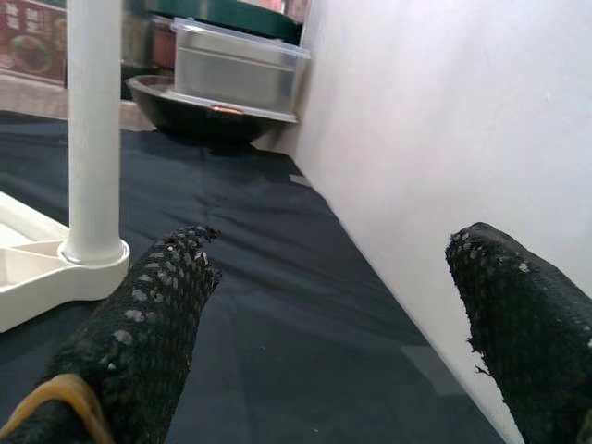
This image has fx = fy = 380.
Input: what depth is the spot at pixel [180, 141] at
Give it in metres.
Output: 0.838 metres
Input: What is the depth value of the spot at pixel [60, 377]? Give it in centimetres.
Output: 5.6 centimetres
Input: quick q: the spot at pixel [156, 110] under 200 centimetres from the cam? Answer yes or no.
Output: Yes
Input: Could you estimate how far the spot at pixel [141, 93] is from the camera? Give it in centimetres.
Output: 83.5 centimetres
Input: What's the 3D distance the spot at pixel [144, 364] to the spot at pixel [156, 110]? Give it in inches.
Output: 34.2 inches
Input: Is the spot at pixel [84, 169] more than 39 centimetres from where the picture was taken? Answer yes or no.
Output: No
